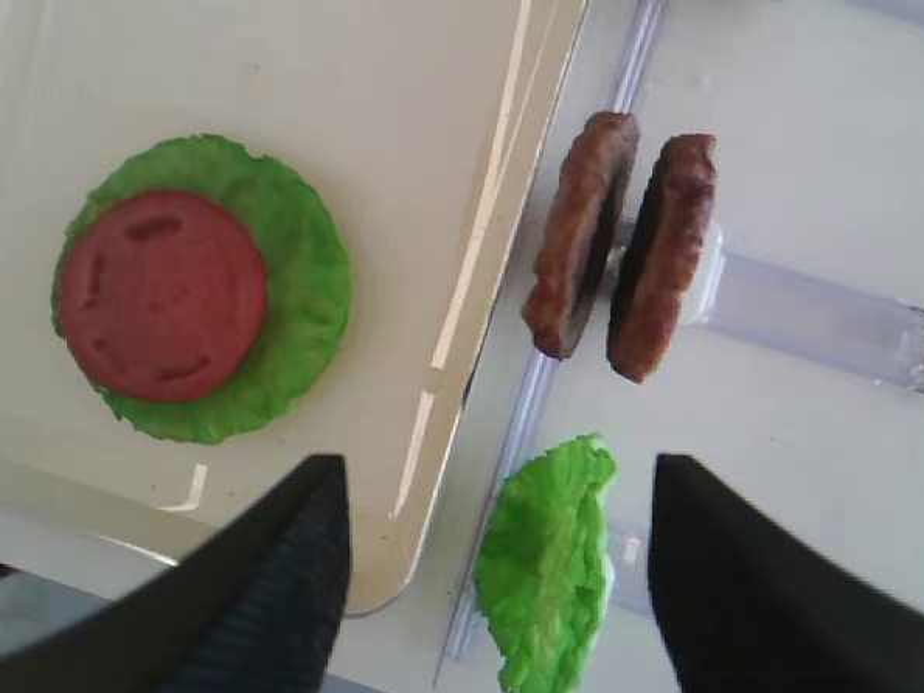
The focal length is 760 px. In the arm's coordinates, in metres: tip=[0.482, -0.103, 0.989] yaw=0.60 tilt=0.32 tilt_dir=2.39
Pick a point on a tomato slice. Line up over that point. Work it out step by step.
Tomato slice: pixel (163, 278)
Where the gripper would land: (529, 376)
Offset right in the picture ≈ -0.145 m
Offset up in the picture ≈ 0.039 m
Picture right, in the arm's axes = (cos(yaw), sin(yaw)) = (cos(0.60), sin(0.60)) = (0.825, 0.565)
Picture up, in the arm's axes = (-sin(yaw), cos(yaw)) = (-0.565, 0.825)
Move = offset right · picture right + offset up · picture up = -0.145 · (0.825, 0.565) + 0.039 · (-0.565, 0.825) = (-0.142, -0.050) m
New position = tip + move = (0.482, -0.103) + (-0.142, -0.050) = (0.340, -0.153) m
Length of the move = √((-0.142)² + (-0.050)²) = 0.151 m
Lined up before moving (within 0.02 m)? 0.151 ≥ 0.02, so no
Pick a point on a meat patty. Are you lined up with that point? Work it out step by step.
Meat patty: pixel (595, 171)
Where the gripper would land: (529, 376)
Offset right in the picture ≈ 0.021 m
Offset up in the picture ≈ 0.073 m
Picture right, in the arm's axes = (cos(yaw), sin(yaw)) = (cos(0.60), sin(0.60)) = (0.825, 0.565)
Picture up, in the arm's axes = (-sin(yaw), cos(yaw)) = (-0.565, 0.825)
Move = offset right · picture right + offset up · picture up = 0.021 · (0.825, 0.565) + 0.073 · (-0.565, 0.825) = (-0.024, 0.072) m
New position = tip + move = (0.482, -0.103) + (-0.024, 0.072) = (0.458, -0.031) m
Length of the move = √((-0.024)² + 0.072²) = 0.076 m
Lined up (within 0.02 m)? 0.076 ≥ 0.02, so no
